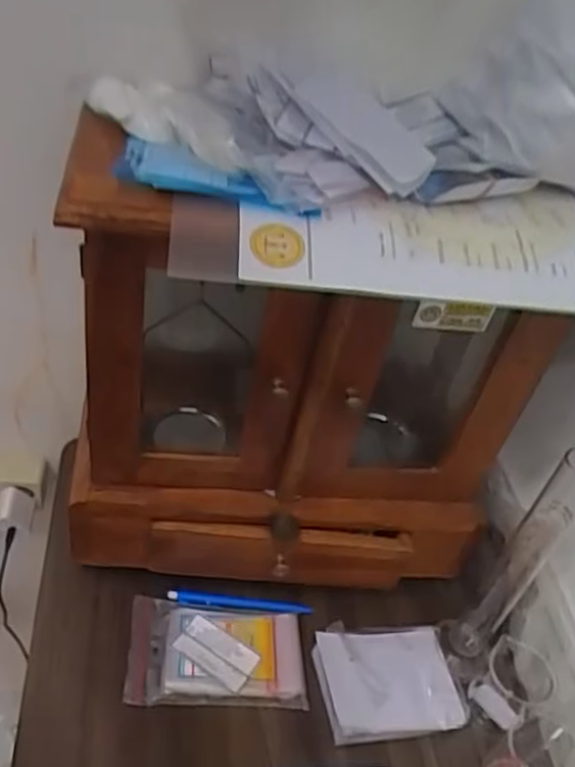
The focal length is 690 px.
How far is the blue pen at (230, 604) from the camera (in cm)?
66.7
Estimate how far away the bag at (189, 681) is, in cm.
62.2
